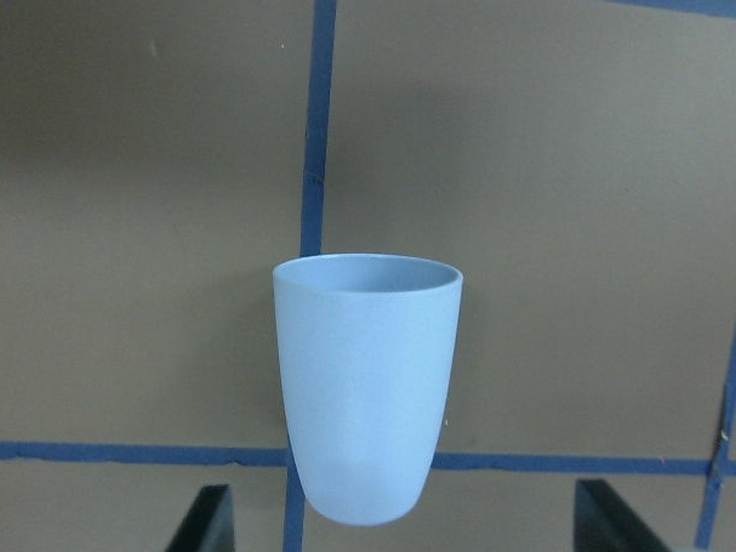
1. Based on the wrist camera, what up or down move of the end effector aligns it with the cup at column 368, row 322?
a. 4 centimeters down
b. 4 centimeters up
b.
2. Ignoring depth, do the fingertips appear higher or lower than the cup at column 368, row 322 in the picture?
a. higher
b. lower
b.
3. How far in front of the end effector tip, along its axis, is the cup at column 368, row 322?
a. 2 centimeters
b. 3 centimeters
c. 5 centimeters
c.
